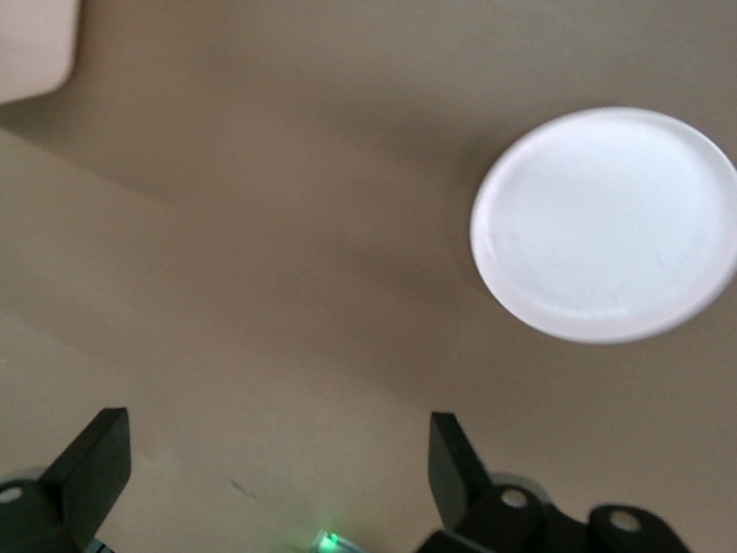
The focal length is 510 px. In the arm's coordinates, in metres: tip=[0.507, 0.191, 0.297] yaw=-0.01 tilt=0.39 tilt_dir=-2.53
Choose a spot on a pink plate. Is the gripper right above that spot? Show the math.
Pink plate: pixel (605, 223)
Going straight down, the gripper lands at: (413, 196)
Offset right in the image ≈ 0.150 m
Offset up in the image ≈ -0.010 m
Image right, in the arm's axes = (cos(yaw), sin(yaw)) = (cos(-0.01), sin(-0.01)) = (1.000, -0.010)
Image up, in the arm's axes = (-sin(yaw), cos(yaw)) = (0.010, 1.000)
Move = offset right × image right + offset up × image up = 0.150 × (1.000, -0.010) + (-0.010) × (0.010, 1.000) = (0.150, -0.011) m
Target = tip + move = (0.507, 0.191) + (0.150, -0.011) = (0.657, 0.180) m
Distance to move = √(0.150² + (-0.011)²) = 0.150 m
Lined up (within 0.02 m)? 0.150 ≥ 0.02, so no
